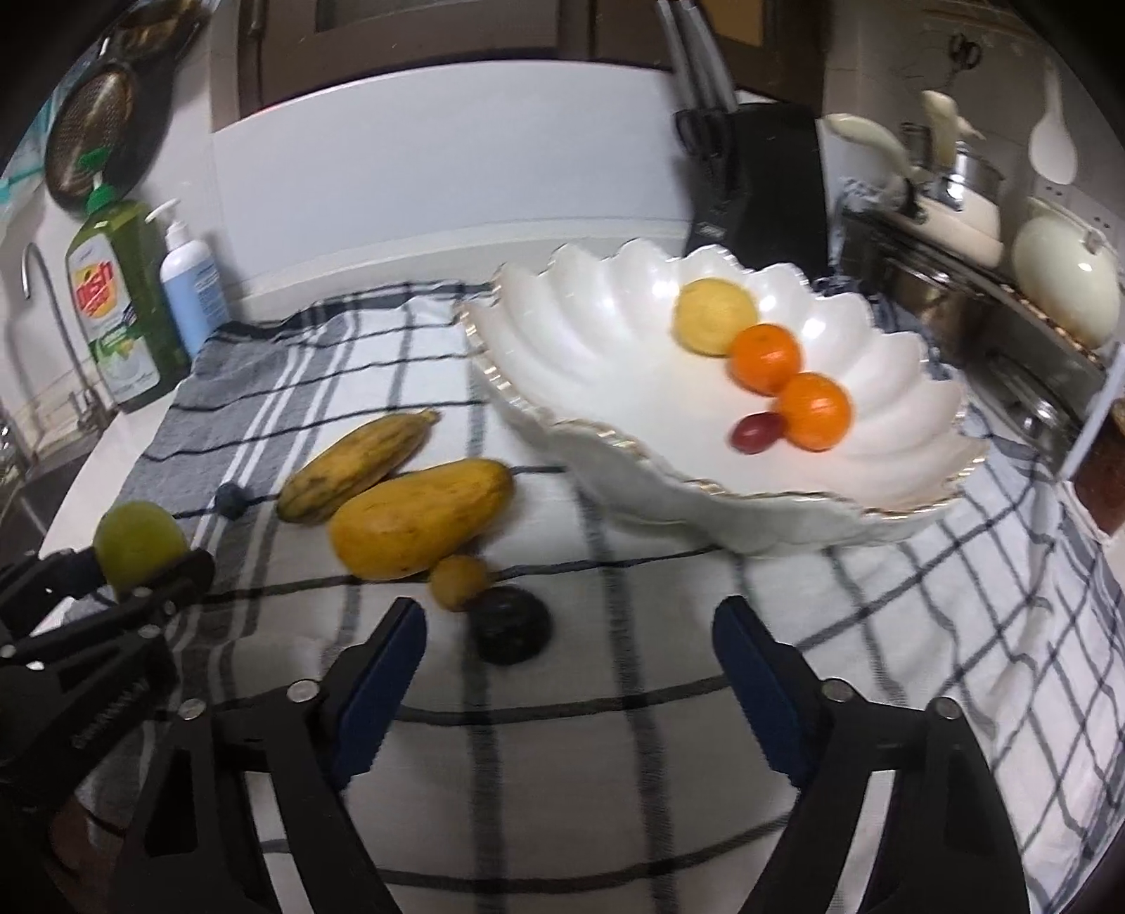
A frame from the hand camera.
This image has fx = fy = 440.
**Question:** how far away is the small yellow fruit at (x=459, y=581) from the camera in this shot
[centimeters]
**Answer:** 15.0 centimeters.

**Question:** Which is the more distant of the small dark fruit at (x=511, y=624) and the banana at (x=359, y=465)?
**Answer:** The banana is more distant.

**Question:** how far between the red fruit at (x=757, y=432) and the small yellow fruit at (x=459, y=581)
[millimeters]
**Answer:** I'd say 160 millimeters.

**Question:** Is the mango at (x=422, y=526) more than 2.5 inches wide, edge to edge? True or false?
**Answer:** False.

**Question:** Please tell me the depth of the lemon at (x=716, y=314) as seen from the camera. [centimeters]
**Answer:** 25.6 centimeters.

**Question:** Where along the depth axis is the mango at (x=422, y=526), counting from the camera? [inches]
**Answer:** That's 5.7 inches.

